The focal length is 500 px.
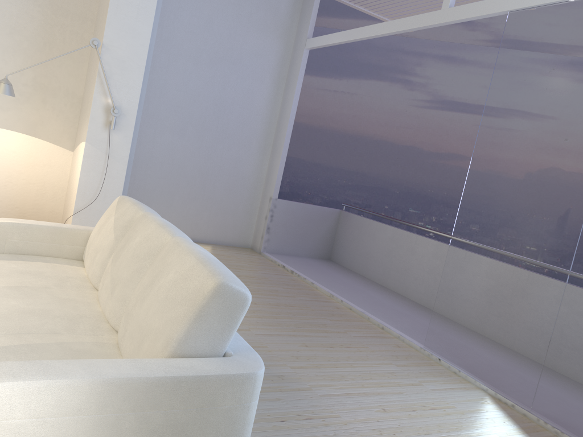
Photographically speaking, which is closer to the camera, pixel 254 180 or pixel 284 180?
pixel 254 180

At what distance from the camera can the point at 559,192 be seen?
130 inches

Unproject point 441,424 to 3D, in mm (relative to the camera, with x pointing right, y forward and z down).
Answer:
(857, 2886, 1176)

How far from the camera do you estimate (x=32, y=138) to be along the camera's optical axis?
4462 mm

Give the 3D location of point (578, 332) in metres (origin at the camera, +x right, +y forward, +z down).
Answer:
(1.75, 3.08, 0.69)

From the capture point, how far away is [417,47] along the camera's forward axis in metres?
9.27

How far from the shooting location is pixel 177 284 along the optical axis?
184 cm

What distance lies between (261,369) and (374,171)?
8199 mm

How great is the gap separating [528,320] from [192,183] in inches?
172

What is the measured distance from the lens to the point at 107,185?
164 inches

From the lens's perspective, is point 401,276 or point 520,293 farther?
point 401,276

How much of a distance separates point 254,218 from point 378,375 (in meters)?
3.89

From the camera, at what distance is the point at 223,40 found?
6.29m

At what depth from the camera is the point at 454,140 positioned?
358 inches

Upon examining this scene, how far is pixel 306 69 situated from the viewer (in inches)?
395

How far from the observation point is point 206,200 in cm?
661

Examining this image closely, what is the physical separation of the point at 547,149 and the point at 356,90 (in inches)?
260

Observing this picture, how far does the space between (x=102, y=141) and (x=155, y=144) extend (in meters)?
2.10

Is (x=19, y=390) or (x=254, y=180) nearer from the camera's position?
(x=19, y=390)

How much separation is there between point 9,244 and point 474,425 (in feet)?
9.76

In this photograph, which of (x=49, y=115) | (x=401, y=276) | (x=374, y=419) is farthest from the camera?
(x=401, y=276)

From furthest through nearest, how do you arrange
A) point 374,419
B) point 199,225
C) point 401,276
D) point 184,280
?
point 199,225 → point 401,276 → point 374,419 → point 184,280

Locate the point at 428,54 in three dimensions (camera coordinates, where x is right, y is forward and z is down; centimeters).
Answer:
(250, 921, -300)
